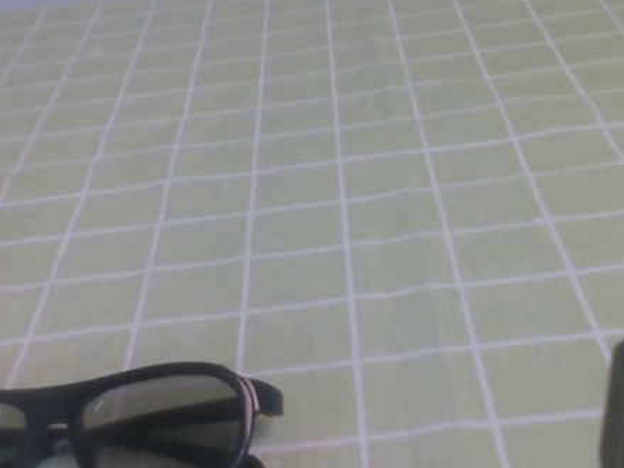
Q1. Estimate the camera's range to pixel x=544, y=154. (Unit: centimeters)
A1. About 47.9 cm

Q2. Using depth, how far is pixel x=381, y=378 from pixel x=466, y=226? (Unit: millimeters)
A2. About 114 mm

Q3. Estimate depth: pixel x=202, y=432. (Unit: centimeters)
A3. About 33.3 cm

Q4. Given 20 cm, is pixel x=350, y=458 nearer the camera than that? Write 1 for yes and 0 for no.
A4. 0

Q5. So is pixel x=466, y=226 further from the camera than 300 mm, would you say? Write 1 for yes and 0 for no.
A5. 1

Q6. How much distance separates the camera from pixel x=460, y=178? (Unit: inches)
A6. About 18.5 in

